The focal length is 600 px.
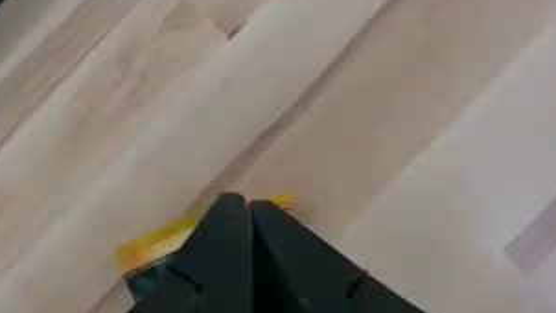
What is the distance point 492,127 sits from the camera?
0.775 feet

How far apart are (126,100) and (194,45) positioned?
1.51 inches

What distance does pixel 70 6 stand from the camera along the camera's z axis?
26.2cm

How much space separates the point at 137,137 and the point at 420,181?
0.383ft

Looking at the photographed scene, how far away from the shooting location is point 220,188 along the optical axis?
246mm

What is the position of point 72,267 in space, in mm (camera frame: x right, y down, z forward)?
(-89, 48, 251)

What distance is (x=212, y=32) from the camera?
0.253 m

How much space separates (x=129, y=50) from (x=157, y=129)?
3.8 centimetres

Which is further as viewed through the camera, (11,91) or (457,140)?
(11,91)

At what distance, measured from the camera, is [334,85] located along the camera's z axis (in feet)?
0.803

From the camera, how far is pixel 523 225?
23.2 centimetres

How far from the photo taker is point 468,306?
23.2cm

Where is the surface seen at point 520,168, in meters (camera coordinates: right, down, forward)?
(0.088, 0.004, 0.234)

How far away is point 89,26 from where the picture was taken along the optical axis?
26.0 cm

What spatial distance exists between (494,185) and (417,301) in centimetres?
5.2

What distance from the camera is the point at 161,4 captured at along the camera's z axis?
257mm

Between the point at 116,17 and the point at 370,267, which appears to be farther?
the point at 116,17

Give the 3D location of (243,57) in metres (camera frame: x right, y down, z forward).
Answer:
(-0.015, -0.042, 0.250)

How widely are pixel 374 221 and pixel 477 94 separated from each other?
6.2 centimetres

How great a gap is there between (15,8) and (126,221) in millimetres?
116
